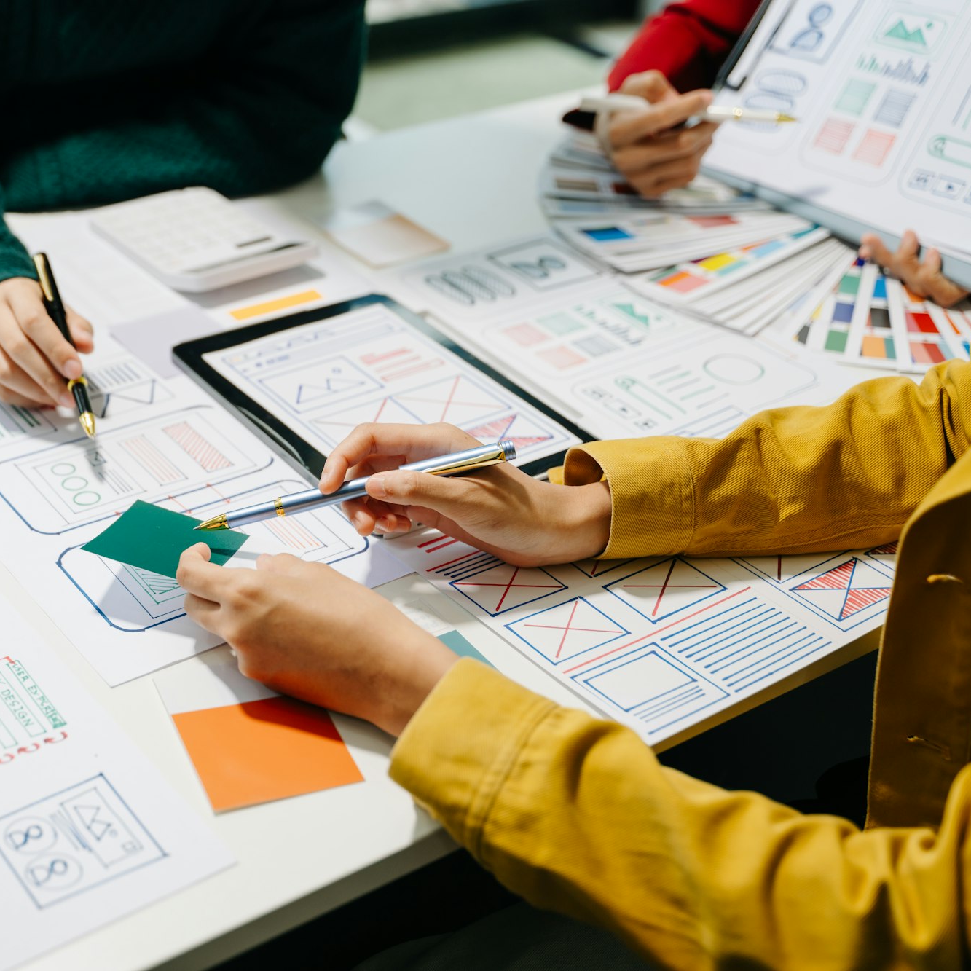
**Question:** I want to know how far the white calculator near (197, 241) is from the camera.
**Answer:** Maybe 89.7 cm.

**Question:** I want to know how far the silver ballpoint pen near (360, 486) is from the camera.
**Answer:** Maybe 67.3 cm.

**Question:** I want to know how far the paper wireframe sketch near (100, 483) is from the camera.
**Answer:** Maybe 72.0 cm.

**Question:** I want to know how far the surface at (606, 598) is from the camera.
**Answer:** Maybe 66.8 cm.

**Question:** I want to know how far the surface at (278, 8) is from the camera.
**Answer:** Maybe 98.1 cm.

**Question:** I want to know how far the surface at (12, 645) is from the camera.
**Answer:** Maybe 62.7 cm.

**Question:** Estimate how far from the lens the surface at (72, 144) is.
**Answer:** Around 96.6 cm.

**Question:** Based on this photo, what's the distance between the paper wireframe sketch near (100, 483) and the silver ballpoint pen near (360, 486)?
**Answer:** About 12.4 cm, straight-line.

